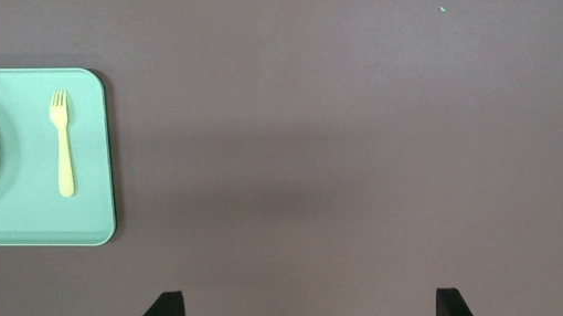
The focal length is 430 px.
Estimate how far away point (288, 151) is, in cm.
61.6
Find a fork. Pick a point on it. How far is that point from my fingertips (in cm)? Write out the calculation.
Where the fingertips would meet: at (311, 297), depth ~ 16.4 cm
Fork: at (57, 106), depth ~ 61.2 cm
Forward = object depth - fingertip depth = 61.2 - 16.4 = 44.8 cm
Right of the fingertips ~ -39.6 cm
Down from the fingertips ~ -11.1 cm
Total distance = sqrt(forward**2 + right**2 + down**2) = sqrt(44.8**2 + (-39.6)**2 + (-11.1)**2) = 60.8 cm
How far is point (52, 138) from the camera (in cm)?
62.3
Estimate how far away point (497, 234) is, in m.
0.624
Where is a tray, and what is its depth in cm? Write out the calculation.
Position in the image: (25, 212)
Opposite edges: (49, 69), (49, 244)
Span in the image = 244 - 69 = 175 px
Real span ~ 26.8 cm
Distance = focal length * real span / span in the image = 430 * 26.8 / 175 = 65.9 cm
